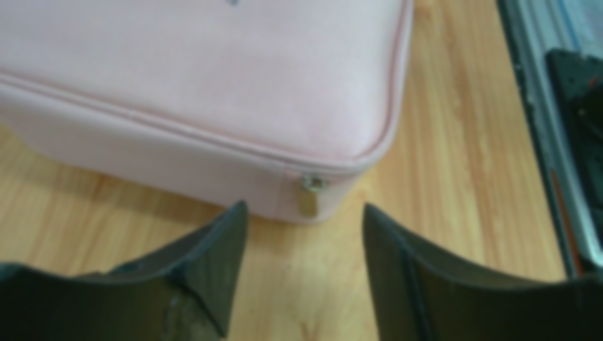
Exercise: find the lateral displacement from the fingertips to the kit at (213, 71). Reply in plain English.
Probably 4.6 centimetres to the left.
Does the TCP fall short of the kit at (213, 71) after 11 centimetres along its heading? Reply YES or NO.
NO
